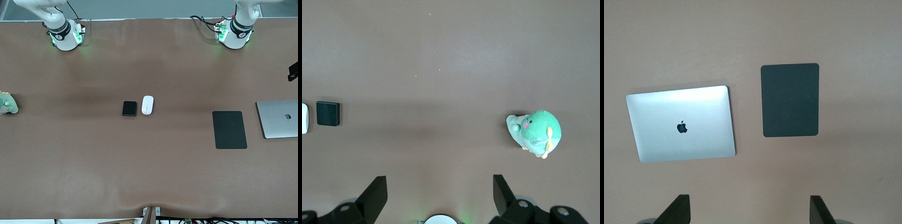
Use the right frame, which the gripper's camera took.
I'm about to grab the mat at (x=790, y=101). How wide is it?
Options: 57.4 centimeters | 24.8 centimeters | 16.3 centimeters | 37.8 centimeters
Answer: 16.3 centimeters
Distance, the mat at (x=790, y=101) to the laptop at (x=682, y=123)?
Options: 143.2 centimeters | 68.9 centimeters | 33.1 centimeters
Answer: 33.1 centimeters
